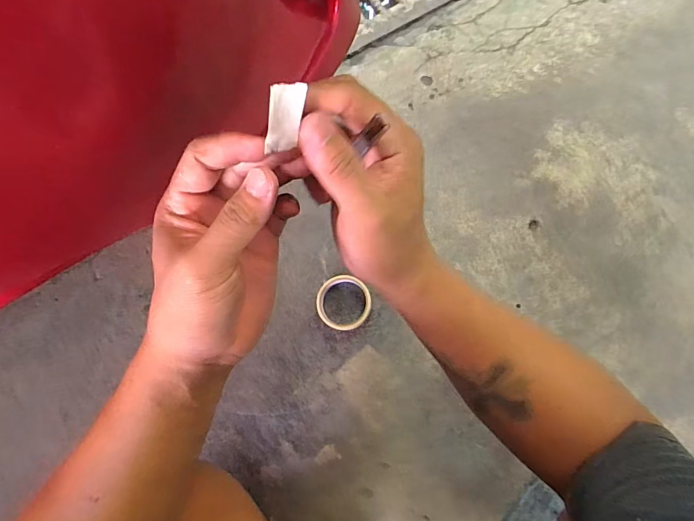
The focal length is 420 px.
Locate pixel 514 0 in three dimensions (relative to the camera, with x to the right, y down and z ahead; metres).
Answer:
(0.345, -0.536, 0.866)

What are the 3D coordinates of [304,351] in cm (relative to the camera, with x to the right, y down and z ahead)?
(-7.2, 15.6, 71.8)

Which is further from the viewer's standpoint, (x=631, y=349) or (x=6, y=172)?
(x=631, y=349)

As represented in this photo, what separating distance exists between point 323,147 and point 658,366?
754 millimetres

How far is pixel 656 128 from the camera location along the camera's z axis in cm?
77.1

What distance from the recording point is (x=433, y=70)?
82.7 cm

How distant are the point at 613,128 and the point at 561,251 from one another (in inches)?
10.45

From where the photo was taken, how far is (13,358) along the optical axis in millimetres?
749

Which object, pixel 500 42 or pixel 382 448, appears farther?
pixel 500 42

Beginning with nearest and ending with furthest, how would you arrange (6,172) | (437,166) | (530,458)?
(6,172) → (530,458) → (437,166)

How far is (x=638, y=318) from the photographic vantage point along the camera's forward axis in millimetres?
718

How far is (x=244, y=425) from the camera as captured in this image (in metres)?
0.699

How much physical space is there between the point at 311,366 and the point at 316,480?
0.587 feet

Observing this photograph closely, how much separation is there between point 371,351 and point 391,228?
518 mm

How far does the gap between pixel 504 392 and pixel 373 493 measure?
46.7cm

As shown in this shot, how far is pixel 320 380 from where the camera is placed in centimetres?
70.8

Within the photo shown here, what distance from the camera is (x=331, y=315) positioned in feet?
2.387

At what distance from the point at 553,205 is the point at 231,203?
0.688 m

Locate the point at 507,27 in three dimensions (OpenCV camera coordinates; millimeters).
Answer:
(325, -471, 847)

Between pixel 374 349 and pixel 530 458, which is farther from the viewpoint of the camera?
pixel 374 349

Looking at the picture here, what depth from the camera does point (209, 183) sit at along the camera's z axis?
246 millimetres

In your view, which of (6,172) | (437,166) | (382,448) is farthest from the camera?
(437,166)

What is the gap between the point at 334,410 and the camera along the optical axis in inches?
27.49
